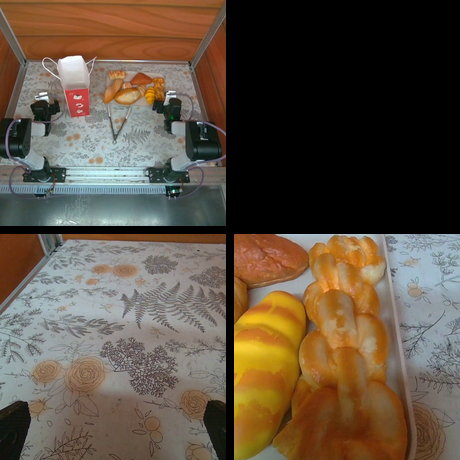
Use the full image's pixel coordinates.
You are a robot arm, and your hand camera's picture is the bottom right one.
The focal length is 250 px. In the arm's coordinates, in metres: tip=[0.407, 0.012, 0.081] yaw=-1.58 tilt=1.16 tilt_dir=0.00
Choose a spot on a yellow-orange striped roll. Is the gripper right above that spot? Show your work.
Yellow-orange striped roll: pixel (254, 371)
Where the gripper would land: (346, 451)
Offset right in the picture ≈ -0.052 m
Offset up in the picture ≈ 0.041 m
Picture right, in the arm's axes = (cos(yaw), sin(yaw)) = (cos(-1.58), sin(-1.58)) = (-0.009, -1.000)
Picture up, in the arm's axes = (-sin(yaw), cos(yaw)) = (1.000, -0.009)
Move = offset right × picture right + offset up × picture up = -0.052 × (-0.009, -1.000) + 0.041 × (1.000, -0.009) = (0.041, 0.052) m
Target = tip + move = (0.407, 0.012) + (0.041, 0.052) = (0.448, 0.064) m
Length of the move = √(0.041² + 0.052²) = 0.066 m
Lined up (within 0.02 m)? 0.066 ≥ 0.02, so no
